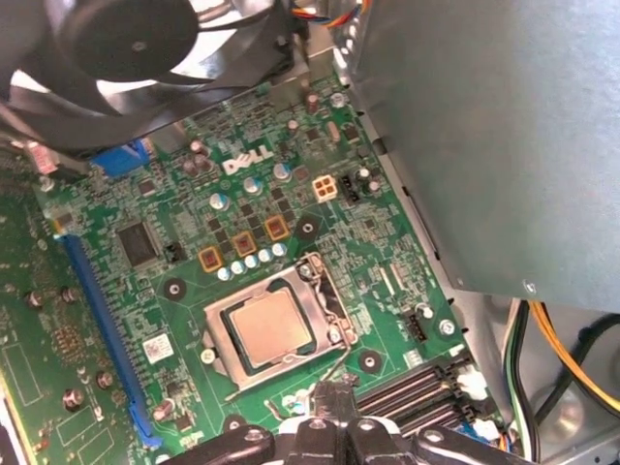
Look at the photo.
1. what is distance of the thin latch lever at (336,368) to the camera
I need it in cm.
19.6 cm.
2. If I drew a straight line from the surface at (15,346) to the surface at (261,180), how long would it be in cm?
12.3 cm.
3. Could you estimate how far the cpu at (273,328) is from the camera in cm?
19.0 cm.
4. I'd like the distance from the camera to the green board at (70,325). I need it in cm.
16.4 cm.
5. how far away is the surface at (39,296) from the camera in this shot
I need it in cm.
15.0 cm.
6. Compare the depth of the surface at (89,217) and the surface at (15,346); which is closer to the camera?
The surface at (15,346).
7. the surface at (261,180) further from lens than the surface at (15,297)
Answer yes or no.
Yes.
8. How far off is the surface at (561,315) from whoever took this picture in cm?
21.1 cm.
